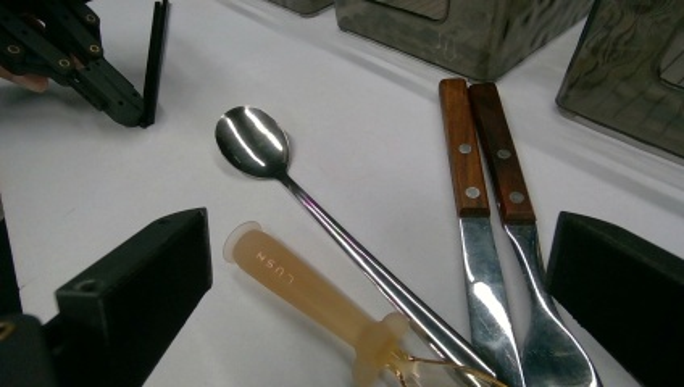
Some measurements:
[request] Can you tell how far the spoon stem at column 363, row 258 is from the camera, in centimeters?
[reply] 14.9 cm.
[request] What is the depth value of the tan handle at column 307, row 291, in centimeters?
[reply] 12.9 cm.
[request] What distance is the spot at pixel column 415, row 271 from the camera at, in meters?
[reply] 0.142 m.
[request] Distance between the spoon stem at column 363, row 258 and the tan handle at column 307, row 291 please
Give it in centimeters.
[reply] 3.1 cm.
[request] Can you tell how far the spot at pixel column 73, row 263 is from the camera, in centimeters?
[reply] 17.2 cm.
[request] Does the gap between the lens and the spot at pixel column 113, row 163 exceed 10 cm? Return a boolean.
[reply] True
